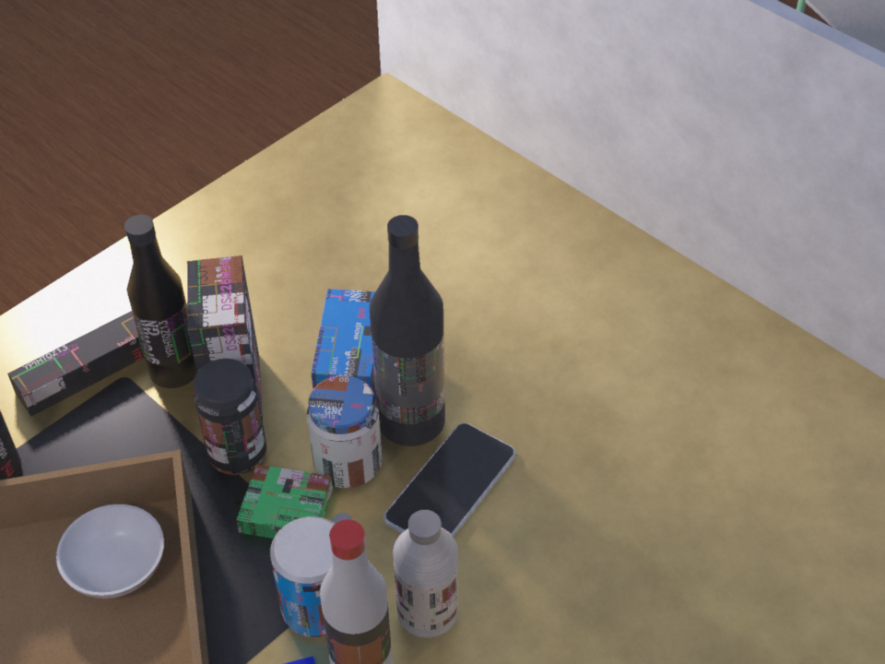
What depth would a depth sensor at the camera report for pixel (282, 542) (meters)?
1.29 m.

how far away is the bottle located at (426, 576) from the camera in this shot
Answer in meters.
1.27 m.

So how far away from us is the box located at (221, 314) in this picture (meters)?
1.41 m.

